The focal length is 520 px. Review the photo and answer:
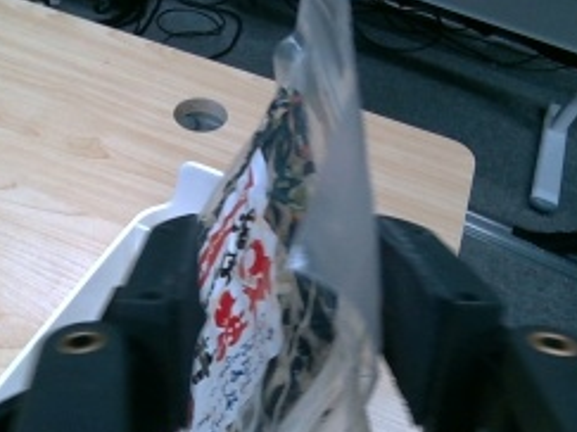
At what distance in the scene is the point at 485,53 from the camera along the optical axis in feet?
6.215

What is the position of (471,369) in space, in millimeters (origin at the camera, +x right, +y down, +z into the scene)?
(27, 23, 78)

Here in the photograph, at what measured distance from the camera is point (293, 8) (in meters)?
1.883

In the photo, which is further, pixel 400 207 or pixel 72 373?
pixel 400 207

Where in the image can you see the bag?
(269, 300)

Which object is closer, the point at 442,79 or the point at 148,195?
the point at 148,195

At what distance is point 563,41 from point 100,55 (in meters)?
1.400

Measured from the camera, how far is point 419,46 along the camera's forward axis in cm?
185.7

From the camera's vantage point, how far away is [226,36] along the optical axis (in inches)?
67.06

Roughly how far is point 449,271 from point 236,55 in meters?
1.650

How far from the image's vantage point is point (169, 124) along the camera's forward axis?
463 mm

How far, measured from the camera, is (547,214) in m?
1.410

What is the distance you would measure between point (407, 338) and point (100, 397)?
50 millimetres

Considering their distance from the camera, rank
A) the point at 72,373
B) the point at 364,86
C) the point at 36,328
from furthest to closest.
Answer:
the point at 364,86
the point at 36,328
the point at 72,373

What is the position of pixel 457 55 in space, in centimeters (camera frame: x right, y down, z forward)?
(57.4, -54.9, 185.8)

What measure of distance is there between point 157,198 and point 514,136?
4.750 feet

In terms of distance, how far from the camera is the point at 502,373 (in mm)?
73

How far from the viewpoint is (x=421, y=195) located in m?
0.456
